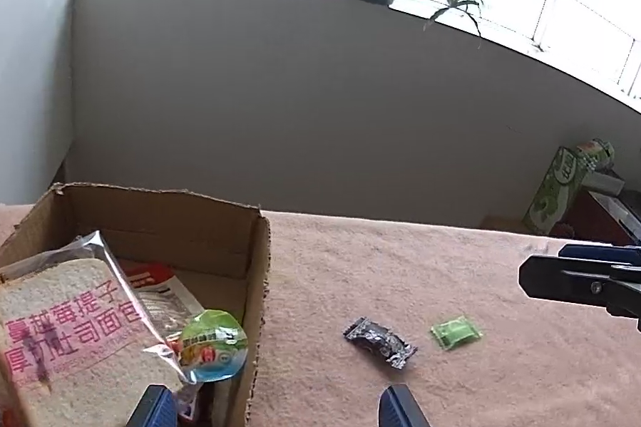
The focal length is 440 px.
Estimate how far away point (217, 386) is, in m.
0.261
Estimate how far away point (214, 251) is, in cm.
32.7
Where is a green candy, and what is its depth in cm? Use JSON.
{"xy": [455, 333], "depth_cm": 33.8}
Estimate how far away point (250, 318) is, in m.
0.266
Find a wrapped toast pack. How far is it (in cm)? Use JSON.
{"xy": [71, 347], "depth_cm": 19.3}
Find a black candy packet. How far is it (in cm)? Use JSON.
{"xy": [378, 341], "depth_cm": 30.9}
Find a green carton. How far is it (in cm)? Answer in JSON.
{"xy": [560, 177], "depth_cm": 92.5}
